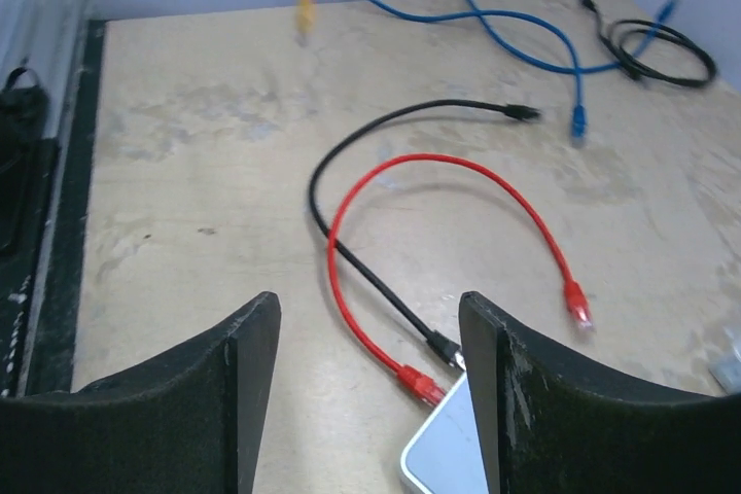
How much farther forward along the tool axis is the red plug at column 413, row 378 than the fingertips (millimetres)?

55 mm

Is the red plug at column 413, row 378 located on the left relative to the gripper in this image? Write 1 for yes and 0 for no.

0

